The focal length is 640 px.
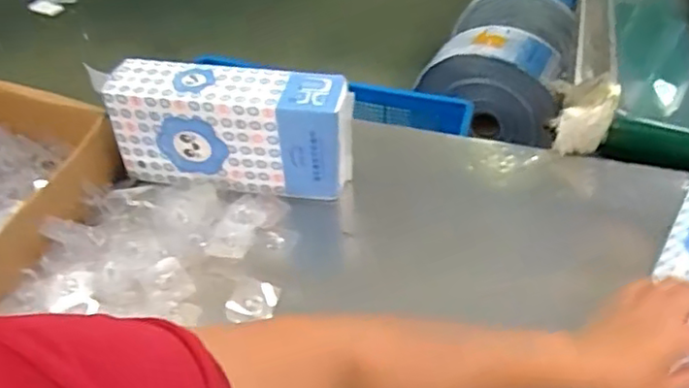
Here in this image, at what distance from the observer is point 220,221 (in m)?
0.85

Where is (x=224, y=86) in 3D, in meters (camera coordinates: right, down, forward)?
(-0.159, -0.142, 0.850)

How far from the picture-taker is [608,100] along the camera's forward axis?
3.009ft

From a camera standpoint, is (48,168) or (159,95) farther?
(48,168)

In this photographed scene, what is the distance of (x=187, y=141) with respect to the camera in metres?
0.88

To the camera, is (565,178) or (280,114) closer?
(280,114)

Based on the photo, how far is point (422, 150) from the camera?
40.26 inches

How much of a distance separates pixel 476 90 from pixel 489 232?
92.4 cm

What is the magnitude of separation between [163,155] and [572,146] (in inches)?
23.73

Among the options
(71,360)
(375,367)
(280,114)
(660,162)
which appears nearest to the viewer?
(71,360)

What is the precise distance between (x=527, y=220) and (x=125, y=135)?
0.64 m

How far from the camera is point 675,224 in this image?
2.121 feet

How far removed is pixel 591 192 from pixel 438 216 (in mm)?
244

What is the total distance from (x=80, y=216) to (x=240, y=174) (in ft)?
0.74

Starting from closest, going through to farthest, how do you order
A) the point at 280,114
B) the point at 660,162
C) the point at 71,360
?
the point at 71,360 → the point at 280,114 → the point at 660,162

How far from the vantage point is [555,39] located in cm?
213.3

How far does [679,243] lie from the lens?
630mm

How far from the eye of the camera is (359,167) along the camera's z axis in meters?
1.05

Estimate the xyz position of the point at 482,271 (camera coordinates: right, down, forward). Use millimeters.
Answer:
(237, 132, 1100)

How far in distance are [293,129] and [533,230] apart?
0.46 m

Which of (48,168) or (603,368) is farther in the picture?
(48,168)

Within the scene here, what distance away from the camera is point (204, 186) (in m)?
0.92

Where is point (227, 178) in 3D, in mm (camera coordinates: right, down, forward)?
(-168, -22, 920)
